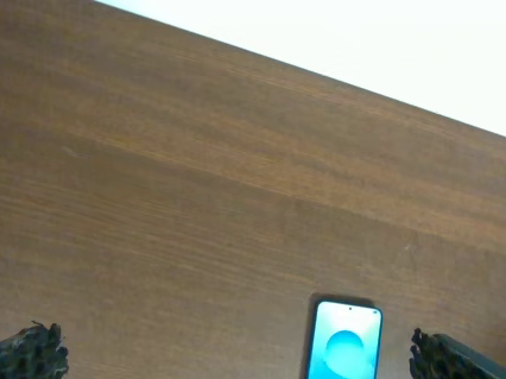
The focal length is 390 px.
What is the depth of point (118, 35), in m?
0.412
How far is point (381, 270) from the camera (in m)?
0.436
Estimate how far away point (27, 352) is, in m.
0.082
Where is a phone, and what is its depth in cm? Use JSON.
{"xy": [347, 322], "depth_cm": 41.1}
